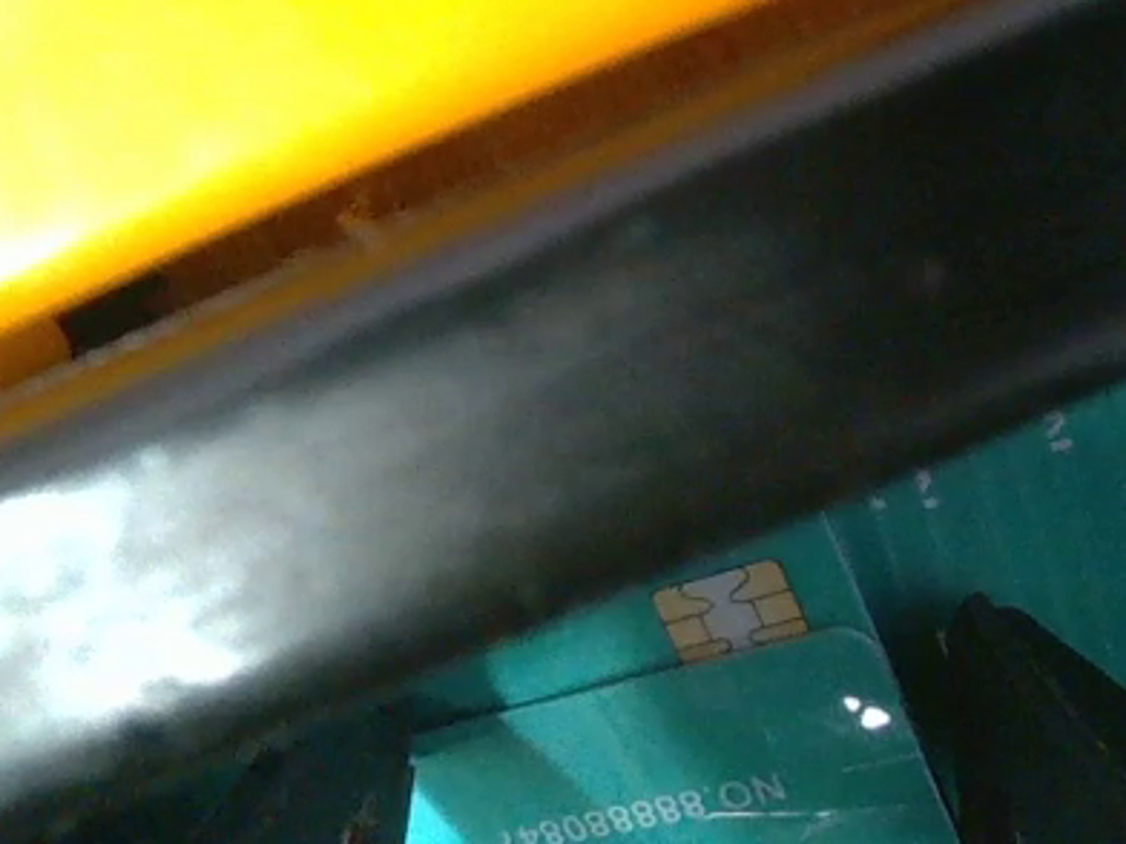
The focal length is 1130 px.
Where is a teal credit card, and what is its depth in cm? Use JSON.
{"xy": [736, 810], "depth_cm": 9.7}
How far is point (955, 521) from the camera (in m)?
0.090
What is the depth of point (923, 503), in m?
0.090
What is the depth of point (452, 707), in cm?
9.5
